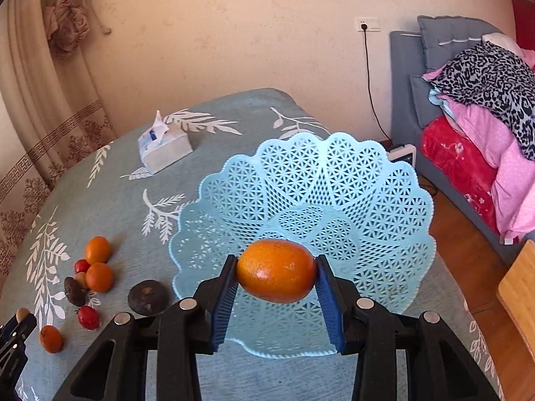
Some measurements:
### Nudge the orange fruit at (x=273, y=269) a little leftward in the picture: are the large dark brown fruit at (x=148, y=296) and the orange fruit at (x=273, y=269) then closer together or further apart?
closer together

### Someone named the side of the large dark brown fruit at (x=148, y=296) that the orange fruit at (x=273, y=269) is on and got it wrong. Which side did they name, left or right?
left

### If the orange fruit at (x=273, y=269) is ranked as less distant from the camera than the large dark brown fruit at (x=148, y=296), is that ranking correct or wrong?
correct

